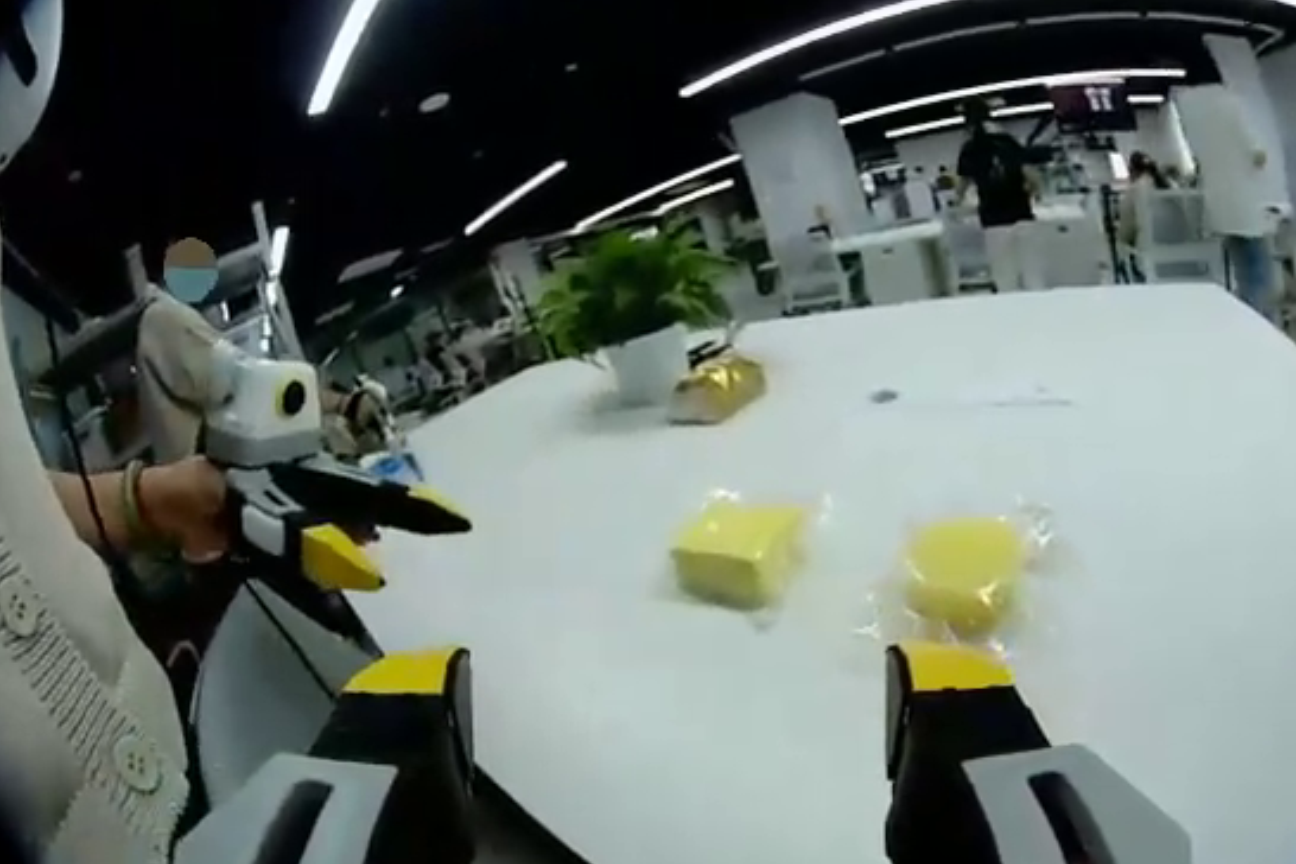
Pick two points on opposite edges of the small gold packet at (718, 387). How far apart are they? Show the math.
Physical span ≈ 16.2 cm
Opposite edges: (672, 421), (755, 361)
Span in pixels = √((755 − 672)² + (421 − 361)²) = 102 px
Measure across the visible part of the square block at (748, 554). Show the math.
Physical span ≈ 9.4 cm
Opposite edges: (676, 544), (796, 561)
Span in pixels = √((796 − 676)² + (561 − 544)²) = 121 px
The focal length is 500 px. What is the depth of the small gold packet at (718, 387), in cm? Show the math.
Distance = focal length × physical span ÷ span in pixels = 500 × 16.2 ÷ 102 = 79.4 cm
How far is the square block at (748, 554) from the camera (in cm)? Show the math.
Distance = focal length × physical span ÷ span in pixels = 500 × 9.4 ÷ 121 = 38.8 cm
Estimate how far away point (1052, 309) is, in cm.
72.7
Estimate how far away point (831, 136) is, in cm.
469.4
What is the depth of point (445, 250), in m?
5.10
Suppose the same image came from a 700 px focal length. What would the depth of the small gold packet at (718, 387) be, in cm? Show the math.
Distance = focal length × physical span ÷ span in pixels = 700 × 16.2 ÷ 102 = 111.2 cm
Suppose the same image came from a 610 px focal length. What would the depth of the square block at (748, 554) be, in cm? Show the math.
Distance = focal length × physical span ÷ span in pixels = 610 × 9.4 ÷ 121 = 47.4 cm
